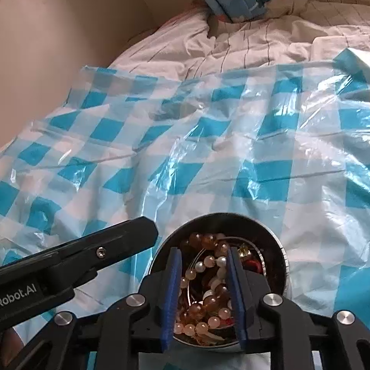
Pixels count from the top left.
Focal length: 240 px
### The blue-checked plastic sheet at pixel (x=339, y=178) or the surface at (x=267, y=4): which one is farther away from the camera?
surface at (x=267, y=4)

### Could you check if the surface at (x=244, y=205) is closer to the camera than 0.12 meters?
nope

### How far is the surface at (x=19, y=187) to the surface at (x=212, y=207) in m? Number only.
0.341

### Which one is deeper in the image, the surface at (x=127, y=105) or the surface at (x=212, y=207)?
surface at (x=127, y=105)

